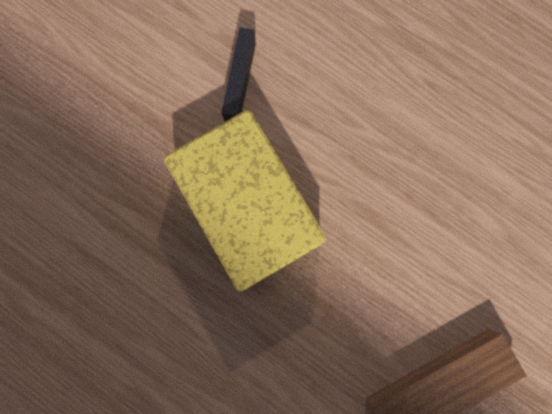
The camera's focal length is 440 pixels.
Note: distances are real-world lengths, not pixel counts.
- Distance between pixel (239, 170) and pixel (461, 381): 20 centimeters
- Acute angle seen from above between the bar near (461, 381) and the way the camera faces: 61 degrees
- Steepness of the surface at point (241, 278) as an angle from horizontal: 0 degrees
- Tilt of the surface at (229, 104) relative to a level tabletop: 0 degrees
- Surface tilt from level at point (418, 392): 0 degrees
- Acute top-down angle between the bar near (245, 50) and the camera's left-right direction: 79 degrees
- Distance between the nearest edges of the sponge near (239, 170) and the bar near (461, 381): 11 centimeters
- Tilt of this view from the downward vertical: 7 degrees
